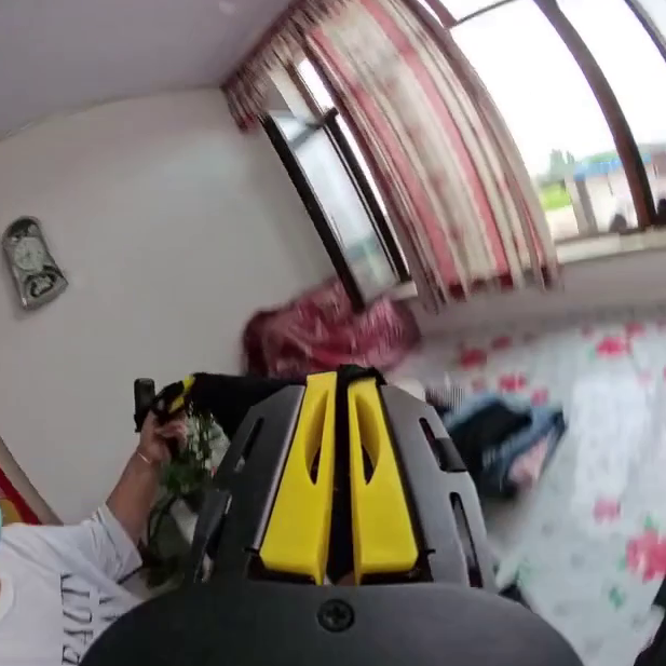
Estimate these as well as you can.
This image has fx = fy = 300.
how far is the spot at [112, 168] from the spot at [551, 154] in real life
Report lengths in meters. A rough figure will do. Tell me briefly.
Answer: Roughly 2.7 m.
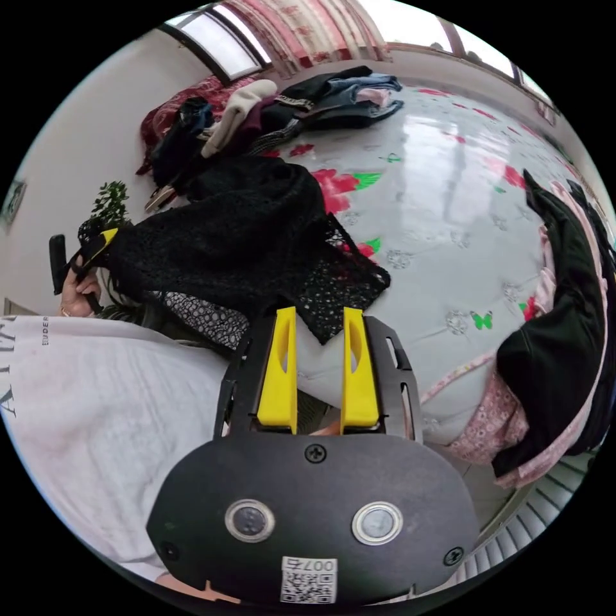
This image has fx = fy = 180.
how far is the spot at [333, 165] from the spot at [442, 304] in real life
Report lengths in meters. A rough figure will do. Tell me briefly.
Answer: Roughly 0.4 m.
